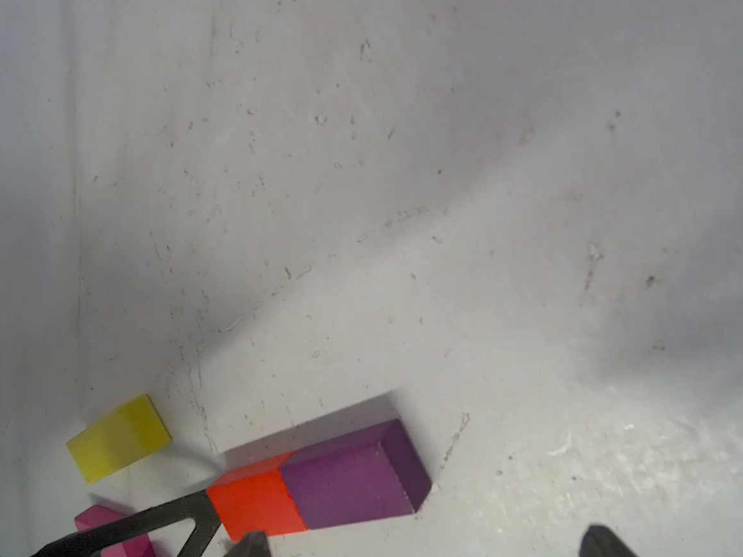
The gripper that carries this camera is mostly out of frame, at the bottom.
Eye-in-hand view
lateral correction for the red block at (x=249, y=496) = left
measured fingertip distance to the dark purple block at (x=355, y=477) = 0.068 m
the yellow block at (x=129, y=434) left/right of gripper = left
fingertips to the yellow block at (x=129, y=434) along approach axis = 0.113 m
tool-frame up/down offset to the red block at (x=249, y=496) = 0.069 m down
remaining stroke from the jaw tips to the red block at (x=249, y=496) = 0.074 m
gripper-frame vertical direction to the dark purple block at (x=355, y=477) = down
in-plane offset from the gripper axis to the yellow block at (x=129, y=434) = 0.158 m to the left and 0.071 m down
